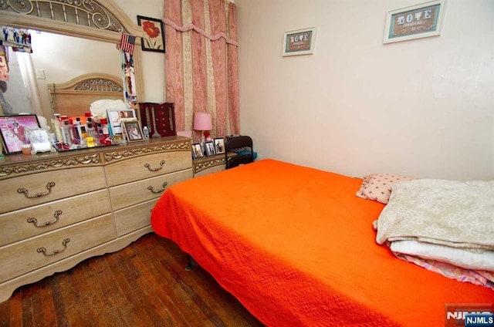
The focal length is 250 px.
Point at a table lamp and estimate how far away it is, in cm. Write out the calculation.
Pixel: (203, 125)
Edge pixels: (200, 112), (206, 140)
Apparent size = √((206 - 200)² + (140 - 112)²) = 29 px
Real size ≈ 29.3 cm
Depth = focal length · real size / apparent size = 250 · 29.3 / 29 = 252.6 cm
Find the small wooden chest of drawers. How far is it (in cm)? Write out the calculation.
Pixel: (158, 118)
Edge pixels: (140, 102), (176, 133)
Apparent size = √((176 - 140)² + (133 - 102)²) = 48 px
Real size ≈ 43.5 cm
Depth = focal length · real size / apparent size = 250 · 43.5 / 48 = 226.6 cm
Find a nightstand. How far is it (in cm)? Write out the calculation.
Pixel: (210, 164)
Edge pixels: (193, 170), (235, 155)
Apparent size = √((235 - 193)² + (170 - 155)²) = 45 px
Real size ≈ 45.4 cm
Depth = focal length · real size / apparent size = 250 · 45.4 / 45 = 252.2 cm
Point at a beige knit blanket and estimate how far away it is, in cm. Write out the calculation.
Pixel: (441, 214)
Edge pixels: (379, 216), (493, 214)
Apparent size = √((493 - 379)² + (216 - 214)²) = 114 px
Real size ≈ 55.5 cm
Depth = focal length · real size / apparent size = 250 · 55.5 / 114 = 121.7 cm
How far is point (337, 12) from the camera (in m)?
2.053
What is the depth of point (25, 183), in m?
1.561
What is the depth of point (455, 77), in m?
1.696
